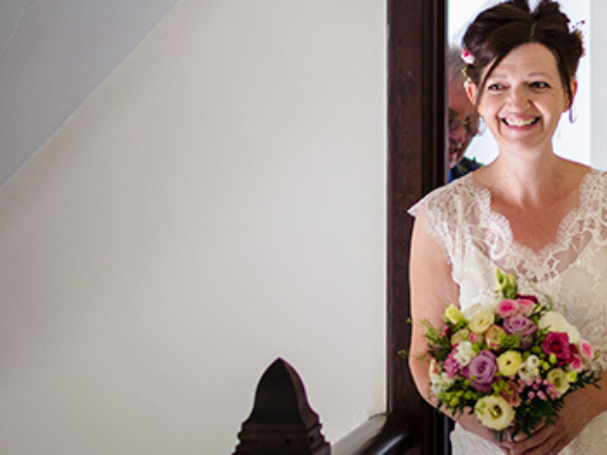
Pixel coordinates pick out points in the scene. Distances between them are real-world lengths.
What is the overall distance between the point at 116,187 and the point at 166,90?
27cm

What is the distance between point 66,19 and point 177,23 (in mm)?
401

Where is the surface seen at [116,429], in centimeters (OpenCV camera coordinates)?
(-45, 50, 264)

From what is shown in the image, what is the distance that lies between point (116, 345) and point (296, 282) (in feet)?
1.61

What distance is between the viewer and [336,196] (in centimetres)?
243

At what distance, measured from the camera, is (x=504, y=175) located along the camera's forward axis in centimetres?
220

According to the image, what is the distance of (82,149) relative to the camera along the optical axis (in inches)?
103

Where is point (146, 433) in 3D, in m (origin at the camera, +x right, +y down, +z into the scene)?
(-0.38, 0.51, 2.63)

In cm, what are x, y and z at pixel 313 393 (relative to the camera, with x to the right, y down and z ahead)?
(3, 40, 245)

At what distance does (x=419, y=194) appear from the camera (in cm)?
234

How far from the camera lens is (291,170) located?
8.11 ft

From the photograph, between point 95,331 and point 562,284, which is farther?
point 95,331

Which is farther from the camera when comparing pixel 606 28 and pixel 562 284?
pixel 606 28

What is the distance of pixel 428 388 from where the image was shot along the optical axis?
6.67 feet

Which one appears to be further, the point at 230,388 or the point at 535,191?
the point at 230,388

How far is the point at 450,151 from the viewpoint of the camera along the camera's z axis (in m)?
3.12

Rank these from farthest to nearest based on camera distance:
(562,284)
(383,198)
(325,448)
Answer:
1. (383,198)
2. (562,284)
3. (325,448)

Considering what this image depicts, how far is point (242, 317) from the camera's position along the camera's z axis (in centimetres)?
252

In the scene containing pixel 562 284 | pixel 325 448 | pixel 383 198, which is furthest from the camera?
pixel 383 198

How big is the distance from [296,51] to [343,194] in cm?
36

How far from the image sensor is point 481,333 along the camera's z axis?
6.05ft

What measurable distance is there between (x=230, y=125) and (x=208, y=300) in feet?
1.40

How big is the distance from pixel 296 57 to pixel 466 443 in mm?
991
